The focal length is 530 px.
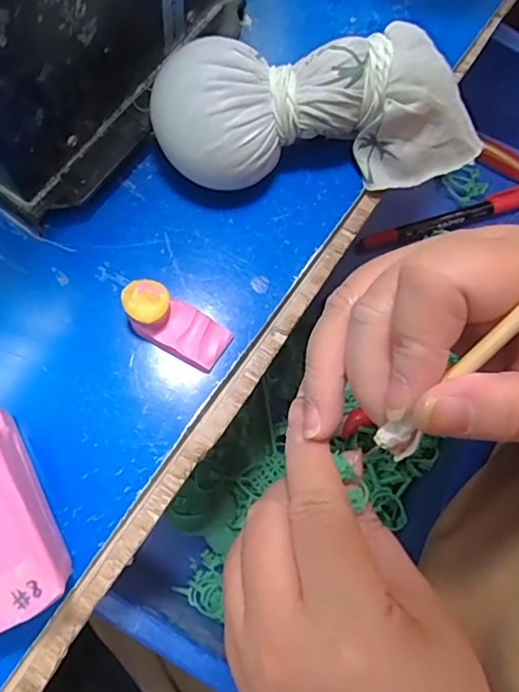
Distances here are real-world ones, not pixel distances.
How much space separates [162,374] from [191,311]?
0.030 metres

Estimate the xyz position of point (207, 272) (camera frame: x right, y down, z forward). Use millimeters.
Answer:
(-26, -34, 237)

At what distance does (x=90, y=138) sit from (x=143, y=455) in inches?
5.60

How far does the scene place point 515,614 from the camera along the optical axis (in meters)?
0.234

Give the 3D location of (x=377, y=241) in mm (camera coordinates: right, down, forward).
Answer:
(81, -78, 401)

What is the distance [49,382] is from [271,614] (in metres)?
0.124

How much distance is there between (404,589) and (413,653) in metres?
0.026

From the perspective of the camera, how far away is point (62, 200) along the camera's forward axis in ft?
0.729

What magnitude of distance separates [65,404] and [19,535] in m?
0.060

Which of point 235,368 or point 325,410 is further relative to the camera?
point 235,368

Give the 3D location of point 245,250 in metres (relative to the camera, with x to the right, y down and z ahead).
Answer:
(-0.009, -0.044, 0.242)

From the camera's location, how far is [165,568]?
335 mm

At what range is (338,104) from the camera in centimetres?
22.2

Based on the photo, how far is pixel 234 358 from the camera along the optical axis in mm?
228

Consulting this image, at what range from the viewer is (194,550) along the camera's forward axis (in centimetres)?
34.2

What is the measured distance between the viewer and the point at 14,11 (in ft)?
0.485

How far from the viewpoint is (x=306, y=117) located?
224 mm

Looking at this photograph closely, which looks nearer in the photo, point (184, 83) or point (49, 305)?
point (184, 83)

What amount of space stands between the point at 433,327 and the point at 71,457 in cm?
14.6

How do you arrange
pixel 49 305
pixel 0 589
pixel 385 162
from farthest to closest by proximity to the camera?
pixel 385 162 > pixel 49 305 > pixel 0 589

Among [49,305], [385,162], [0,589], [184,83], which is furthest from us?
[385,162]

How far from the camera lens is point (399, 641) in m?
0.155

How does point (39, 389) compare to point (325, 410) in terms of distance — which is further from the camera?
point (39, 389)
